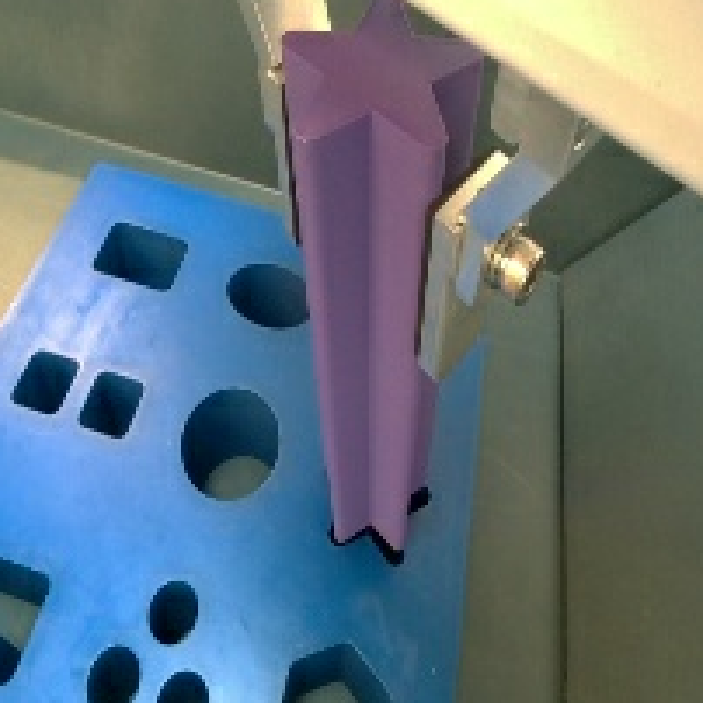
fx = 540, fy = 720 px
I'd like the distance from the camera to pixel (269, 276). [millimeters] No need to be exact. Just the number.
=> 292
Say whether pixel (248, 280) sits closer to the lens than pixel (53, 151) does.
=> yes
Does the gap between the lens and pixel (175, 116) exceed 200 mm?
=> yes
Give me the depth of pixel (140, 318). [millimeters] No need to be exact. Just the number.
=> 264
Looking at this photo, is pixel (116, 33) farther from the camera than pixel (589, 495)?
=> yes
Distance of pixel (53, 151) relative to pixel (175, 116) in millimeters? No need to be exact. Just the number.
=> 94
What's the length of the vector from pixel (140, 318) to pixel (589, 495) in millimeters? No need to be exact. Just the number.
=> 231
